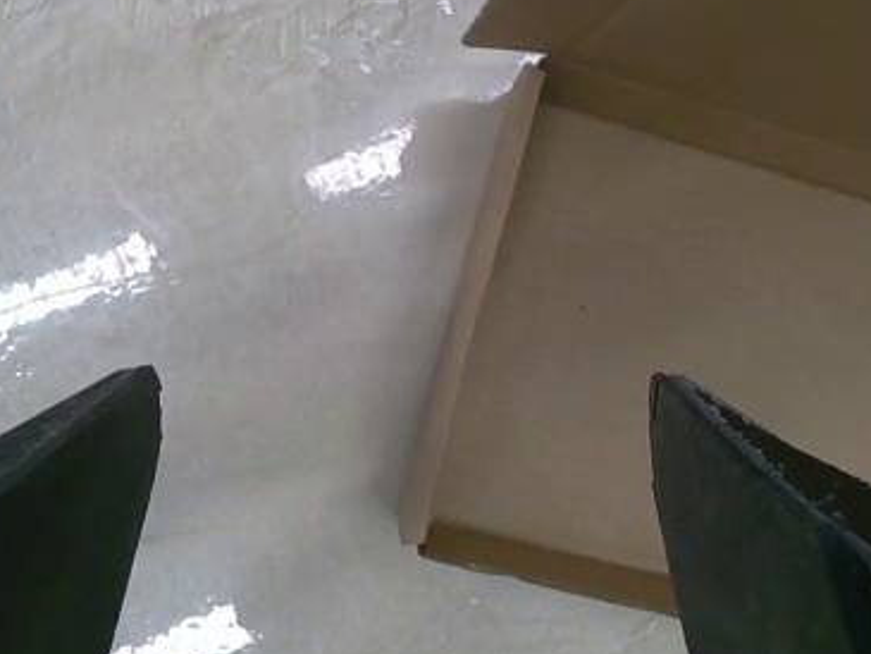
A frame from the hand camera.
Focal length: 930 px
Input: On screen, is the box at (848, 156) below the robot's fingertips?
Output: no
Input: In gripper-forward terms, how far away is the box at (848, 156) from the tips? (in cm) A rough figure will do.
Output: about 11 cm
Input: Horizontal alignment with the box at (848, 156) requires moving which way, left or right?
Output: right
